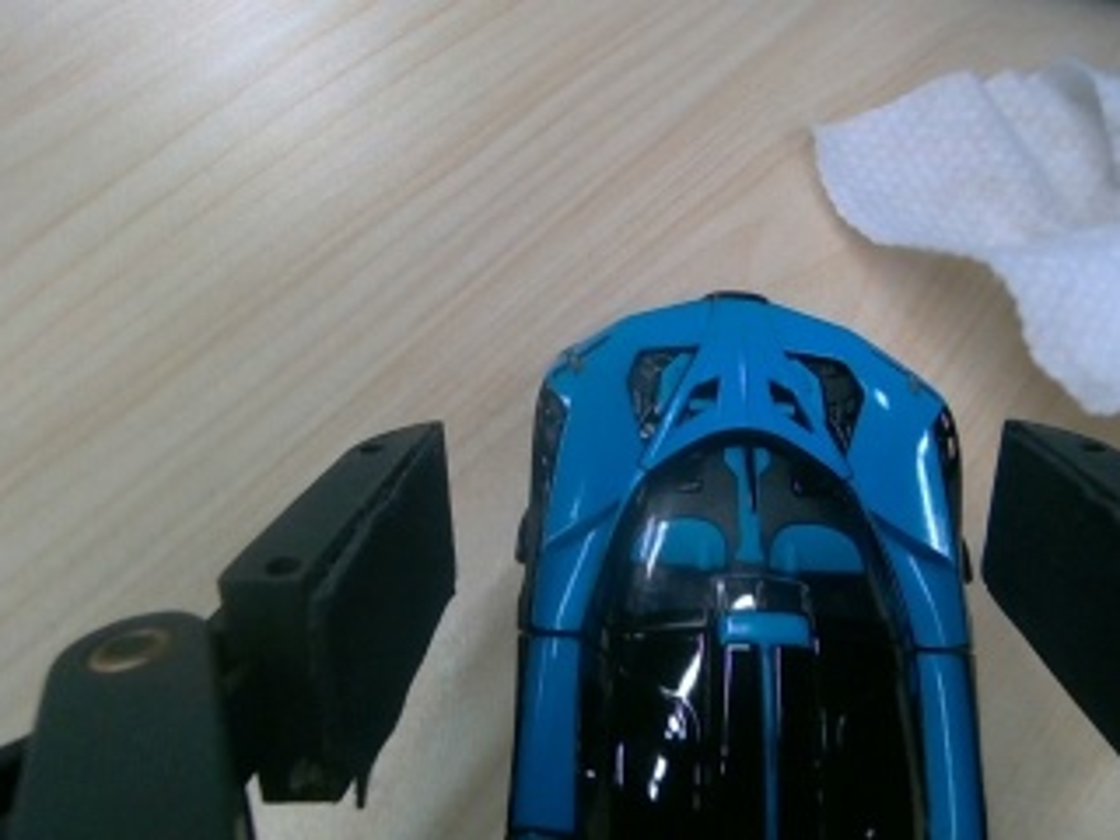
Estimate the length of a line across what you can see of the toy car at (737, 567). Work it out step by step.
Actual span ≈ 6.3 cm
Edge pixels: (526, 567), (964, 567)
Span in the image = 964 - 526 = 438 px
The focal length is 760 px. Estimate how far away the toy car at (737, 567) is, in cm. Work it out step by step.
Distance from the camera = focal length * actual span / span in the image = 760 * 6.3 / 438 = 10.9 cm
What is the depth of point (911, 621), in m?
0.108
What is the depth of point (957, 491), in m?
0.115
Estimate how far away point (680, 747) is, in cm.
9.1
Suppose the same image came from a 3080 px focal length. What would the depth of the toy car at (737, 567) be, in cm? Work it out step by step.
Distance from the camera = focal length * actual span / span in the image = 3080 * 6.3 / 438 = 44.3 cm
